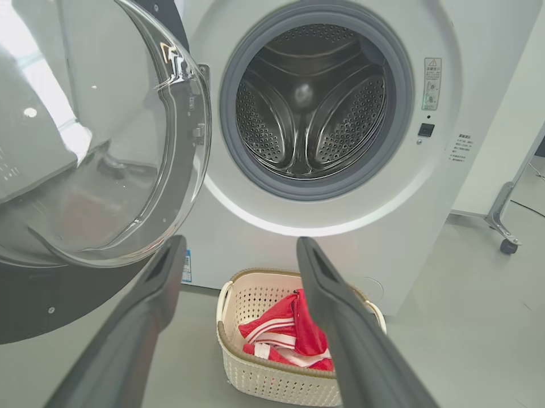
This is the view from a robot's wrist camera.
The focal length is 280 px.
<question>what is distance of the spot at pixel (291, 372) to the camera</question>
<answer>0.384 m</answer>
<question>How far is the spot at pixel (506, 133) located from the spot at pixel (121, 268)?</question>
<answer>1.266 m</answer>
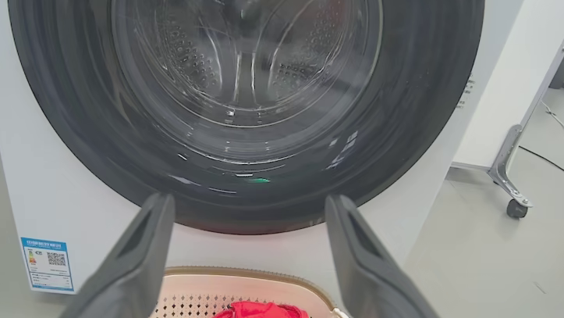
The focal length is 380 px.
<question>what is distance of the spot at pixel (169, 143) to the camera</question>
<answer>0.452 m</answer>
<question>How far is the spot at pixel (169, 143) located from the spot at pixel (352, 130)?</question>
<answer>0.217 m</answer>
